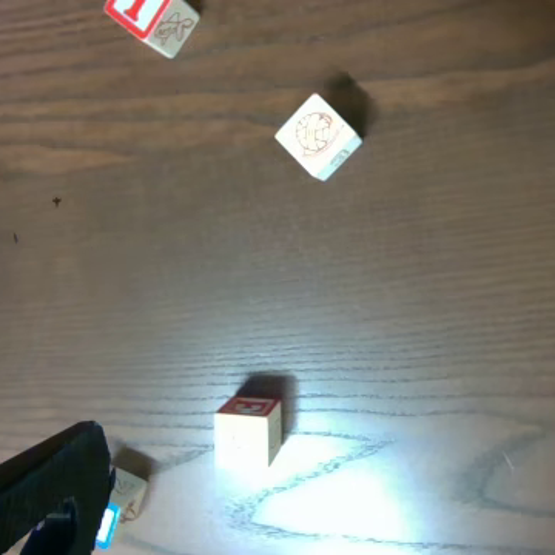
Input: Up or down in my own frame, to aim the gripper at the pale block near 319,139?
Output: Up.
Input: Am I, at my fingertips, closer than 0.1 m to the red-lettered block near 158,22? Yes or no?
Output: No.
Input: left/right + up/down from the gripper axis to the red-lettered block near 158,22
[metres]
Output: 0.098 m left and 0.084 m up.
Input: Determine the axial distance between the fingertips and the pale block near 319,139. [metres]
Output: Around 0.181 m.
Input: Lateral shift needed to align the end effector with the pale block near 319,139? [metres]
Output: 0.013 m left.
